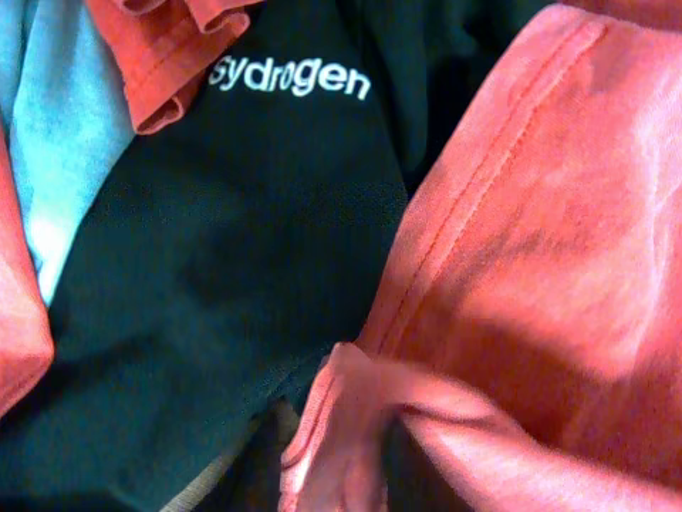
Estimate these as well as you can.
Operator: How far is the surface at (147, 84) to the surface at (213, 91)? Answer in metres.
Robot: 0.02
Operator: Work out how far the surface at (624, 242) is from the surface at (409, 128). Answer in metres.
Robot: 0.07
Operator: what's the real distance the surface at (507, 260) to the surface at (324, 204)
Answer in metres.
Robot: 0.05
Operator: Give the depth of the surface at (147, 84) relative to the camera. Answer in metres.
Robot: 0.14
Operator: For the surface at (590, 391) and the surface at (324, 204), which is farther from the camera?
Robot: surface at (590, 391)
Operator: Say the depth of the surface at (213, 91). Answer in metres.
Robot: 0.15
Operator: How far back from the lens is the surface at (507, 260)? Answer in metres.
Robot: 0.13
